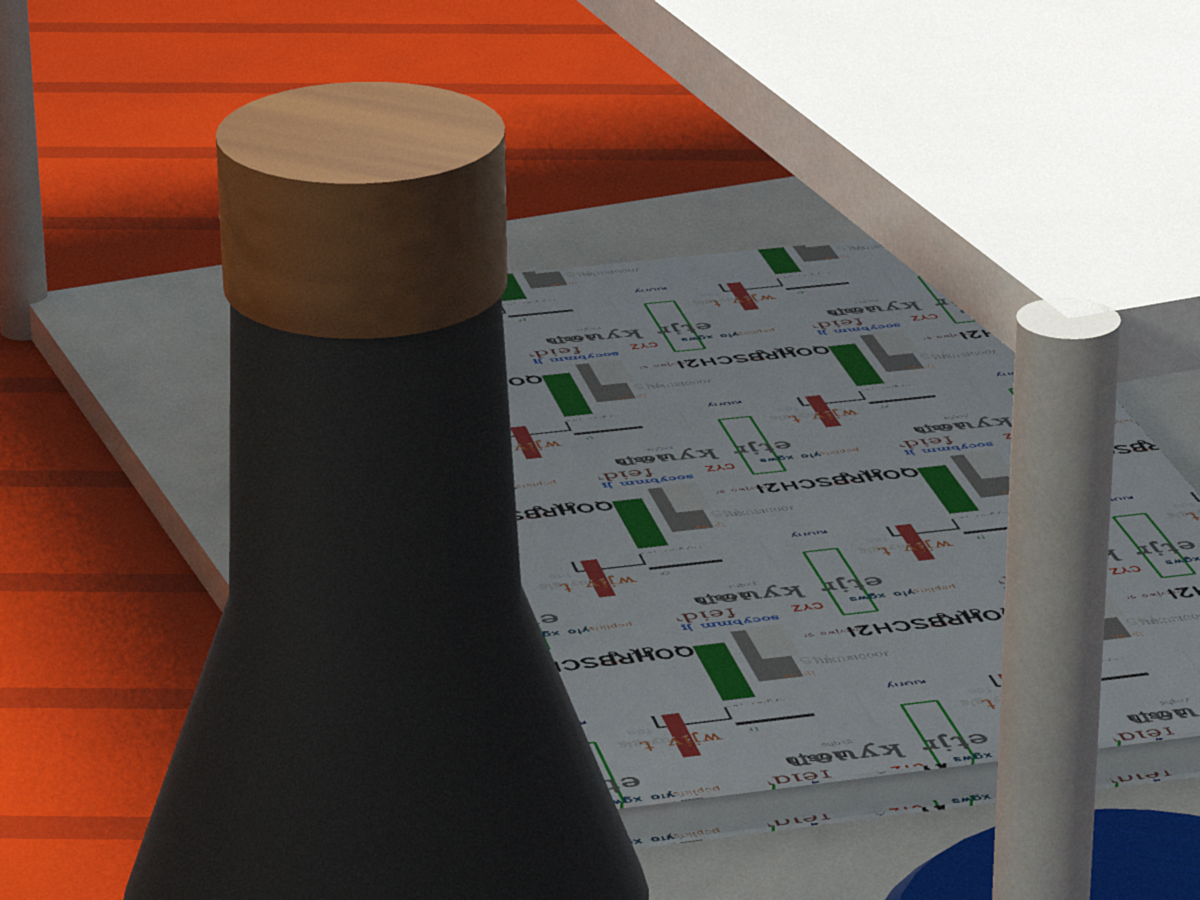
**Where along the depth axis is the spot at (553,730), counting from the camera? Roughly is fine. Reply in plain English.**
441 millimeters, roughly.

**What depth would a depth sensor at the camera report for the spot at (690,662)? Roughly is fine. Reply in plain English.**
763 millimeters.

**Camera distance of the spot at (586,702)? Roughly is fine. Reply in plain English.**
It's about 749 millimeters away.

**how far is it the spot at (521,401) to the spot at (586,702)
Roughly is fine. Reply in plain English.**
Looks like 136 millimeters.

